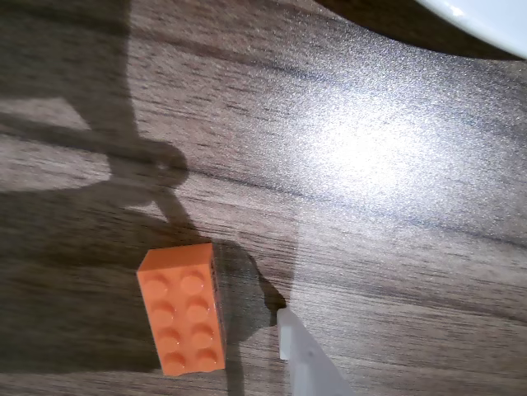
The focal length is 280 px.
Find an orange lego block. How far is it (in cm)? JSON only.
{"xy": [176, 275], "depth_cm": 6.4}
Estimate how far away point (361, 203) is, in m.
0.071
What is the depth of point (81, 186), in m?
0.066
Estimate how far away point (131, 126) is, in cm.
6.2
